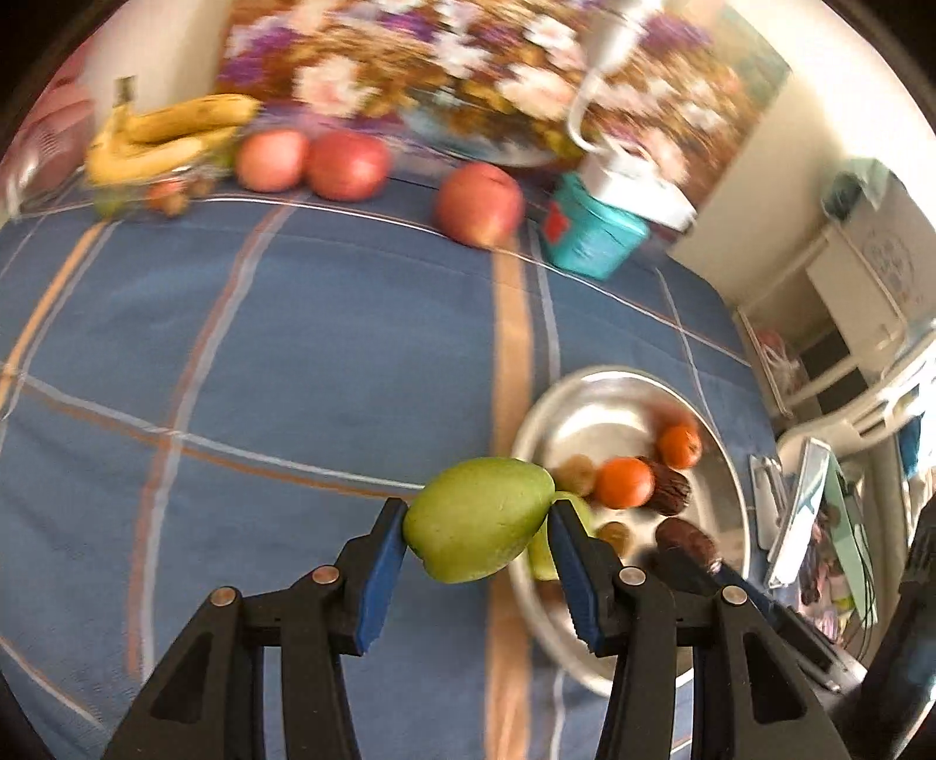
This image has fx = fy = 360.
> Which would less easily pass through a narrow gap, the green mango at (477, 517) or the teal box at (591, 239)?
the teal box
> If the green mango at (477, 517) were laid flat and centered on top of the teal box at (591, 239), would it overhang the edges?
no
